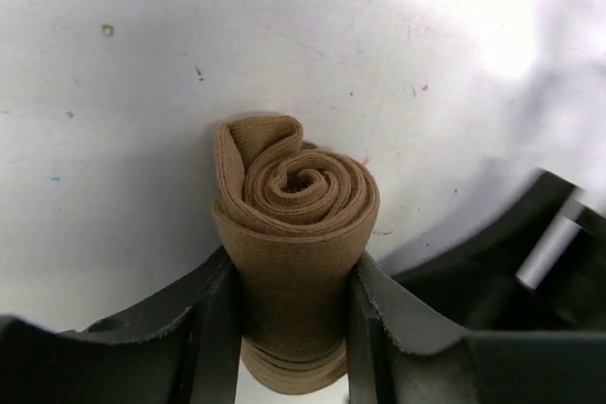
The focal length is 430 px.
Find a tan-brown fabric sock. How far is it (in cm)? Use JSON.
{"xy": [297, 204], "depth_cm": 11.7}
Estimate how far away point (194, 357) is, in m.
0.078
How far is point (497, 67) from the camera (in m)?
0.206
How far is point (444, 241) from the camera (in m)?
0.237
